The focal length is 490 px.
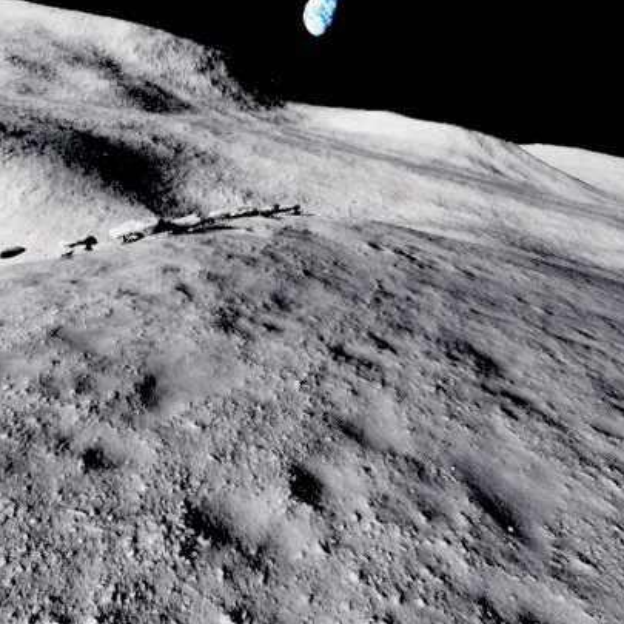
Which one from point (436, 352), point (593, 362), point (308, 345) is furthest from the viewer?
point (593, 362)

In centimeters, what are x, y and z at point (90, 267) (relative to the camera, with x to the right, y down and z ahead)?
(-486, -105, 1122)

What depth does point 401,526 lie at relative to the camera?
15.9 ft

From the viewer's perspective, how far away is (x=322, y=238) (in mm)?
17021

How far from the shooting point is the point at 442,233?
6252 centimetres

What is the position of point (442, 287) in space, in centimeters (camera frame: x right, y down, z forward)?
(365, -72, 1337)

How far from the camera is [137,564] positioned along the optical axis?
4.08 meters

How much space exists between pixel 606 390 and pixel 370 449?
5.25m

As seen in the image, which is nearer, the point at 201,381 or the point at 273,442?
the point at 273,442

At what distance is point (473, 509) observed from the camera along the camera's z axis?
5196 mm

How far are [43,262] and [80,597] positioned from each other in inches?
367

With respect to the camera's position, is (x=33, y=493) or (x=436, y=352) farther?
(x=436, y=352)

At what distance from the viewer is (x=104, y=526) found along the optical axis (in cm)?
436

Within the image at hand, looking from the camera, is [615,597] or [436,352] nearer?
[615,597]

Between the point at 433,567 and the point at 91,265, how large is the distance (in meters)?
9.70

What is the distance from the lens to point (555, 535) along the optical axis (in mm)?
5021

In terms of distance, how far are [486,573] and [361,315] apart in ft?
20.1

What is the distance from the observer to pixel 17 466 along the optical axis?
15.9 feet

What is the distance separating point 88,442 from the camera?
528 cm

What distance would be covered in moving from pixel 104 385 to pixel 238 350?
2.03 metres

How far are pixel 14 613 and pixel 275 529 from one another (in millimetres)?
1886

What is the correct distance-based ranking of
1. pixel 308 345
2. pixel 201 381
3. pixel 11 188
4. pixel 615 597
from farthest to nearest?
pixel 11 188
pixel 308 345
pixel 201 381
pixel 615 597

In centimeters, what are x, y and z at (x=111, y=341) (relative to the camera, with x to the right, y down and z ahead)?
(-283, 37, 737)
